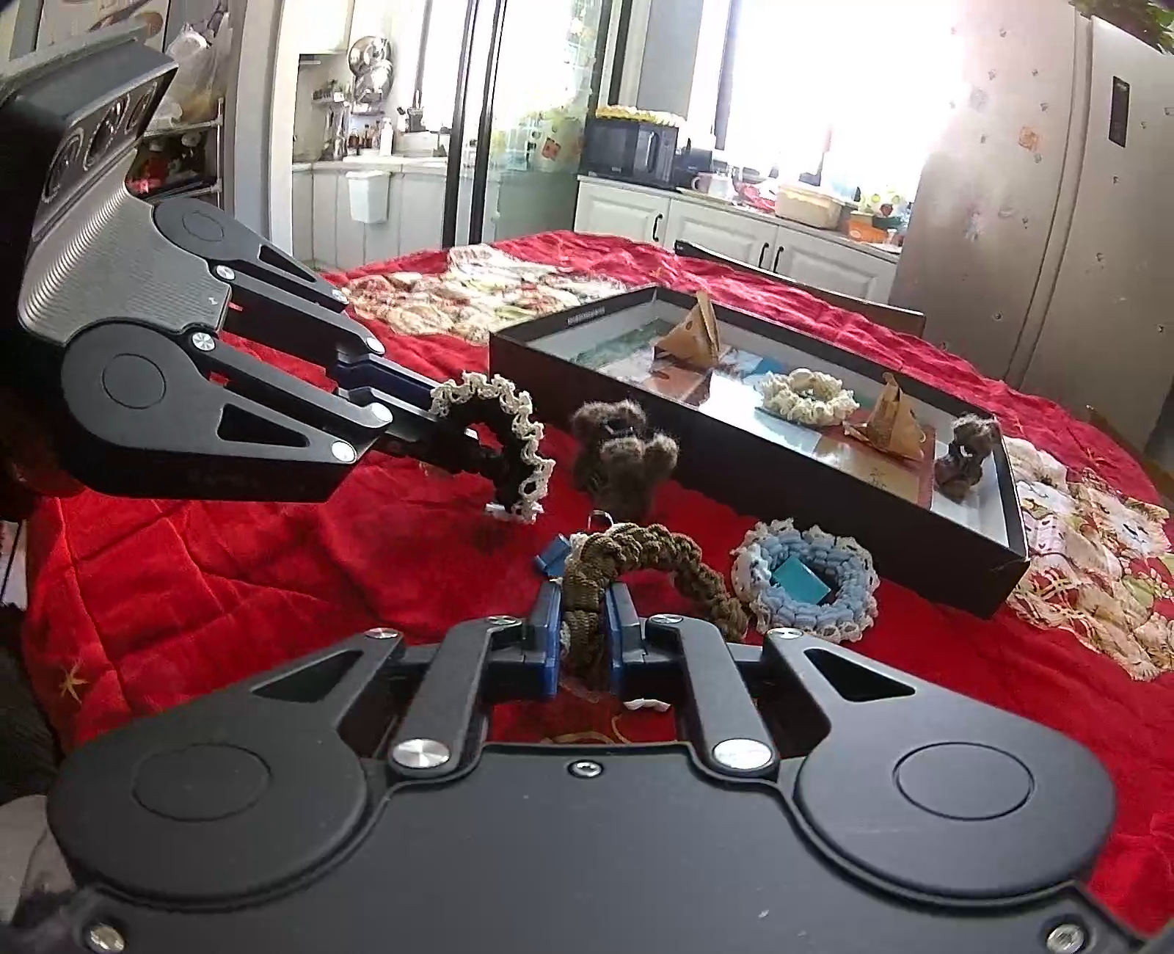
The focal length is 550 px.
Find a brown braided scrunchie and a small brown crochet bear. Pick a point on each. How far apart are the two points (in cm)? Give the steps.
Brown braided scrunchie: pixel (629, 548), depth ≈ 15.6 cm
Small brown crochet bear: pixel (621, 461), depth ≈ 23.2 cm
Gap in the image plane ≈ 2.5 cm
Depth gap = 23.2 - 15.6 = 7.6 cm
Total distance = sqrt(gap in the image plane^2 + depth gap^2) = sqrt(2.5^2 + 7.6^2) = 8.0 cm
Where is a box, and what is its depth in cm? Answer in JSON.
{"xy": [963, 555], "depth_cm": 20.5}
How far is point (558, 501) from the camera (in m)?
0.258
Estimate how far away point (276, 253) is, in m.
0.177
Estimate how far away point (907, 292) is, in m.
1.256
